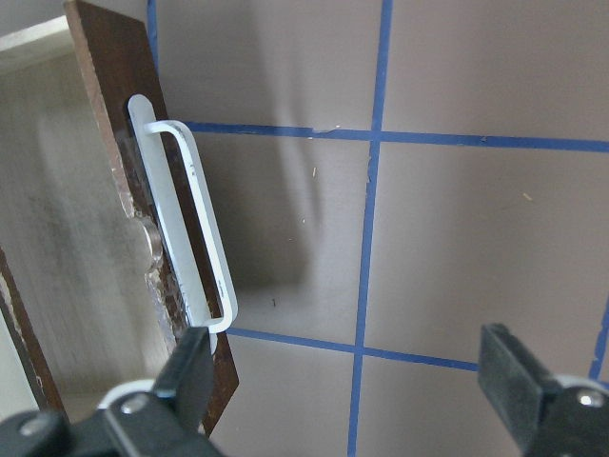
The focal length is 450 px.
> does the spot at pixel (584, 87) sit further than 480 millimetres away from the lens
no
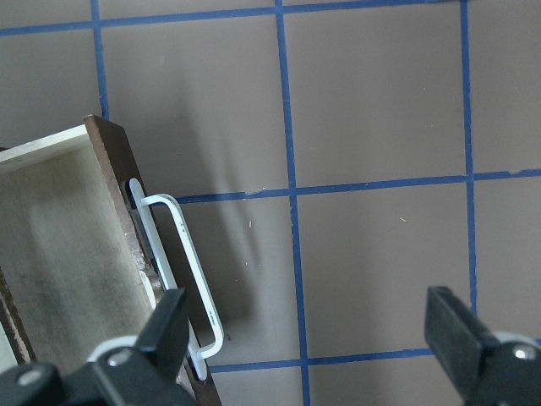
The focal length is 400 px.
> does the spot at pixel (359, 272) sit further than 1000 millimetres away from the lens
no
